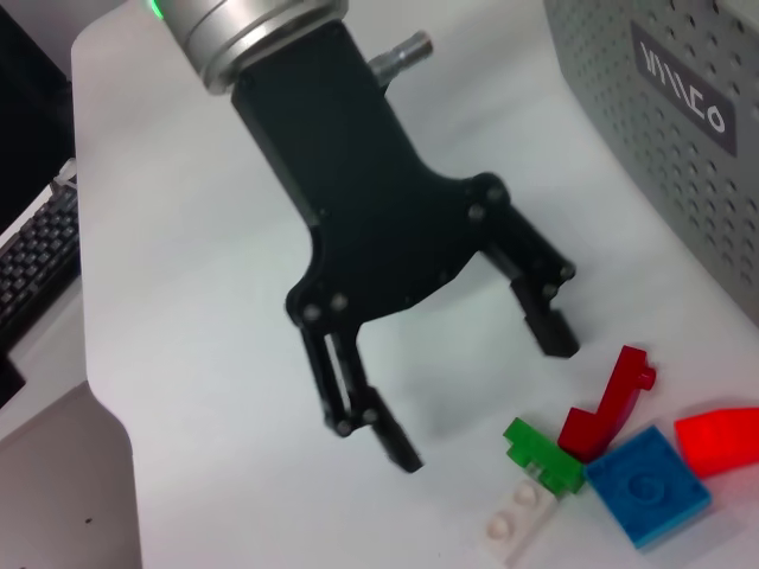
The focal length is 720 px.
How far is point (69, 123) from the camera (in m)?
0.757
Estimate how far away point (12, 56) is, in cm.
68.2
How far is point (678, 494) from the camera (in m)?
0.250
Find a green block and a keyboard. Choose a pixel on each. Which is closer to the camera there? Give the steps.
Green block: pixel (540, 451), depth ≈ 27.5 cm
Keyboard: pixel (36, 254), depth ≈ 81.3 cm
Depths: 27.5 < 81.3
Answer: green block
